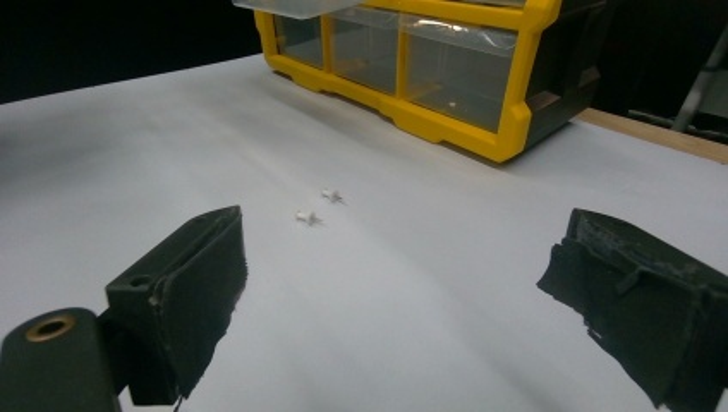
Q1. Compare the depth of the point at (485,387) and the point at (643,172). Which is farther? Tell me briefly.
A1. The point at (643,172), I'd say.

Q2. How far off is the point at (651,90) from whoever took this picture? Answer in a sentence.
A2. It's about 146.6 centimetres away.

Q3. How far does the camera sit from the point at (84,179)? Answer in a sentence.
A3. Its depth is about 32.5 centimetres.

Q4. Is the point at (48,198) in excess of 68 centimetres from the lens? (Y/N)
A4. N

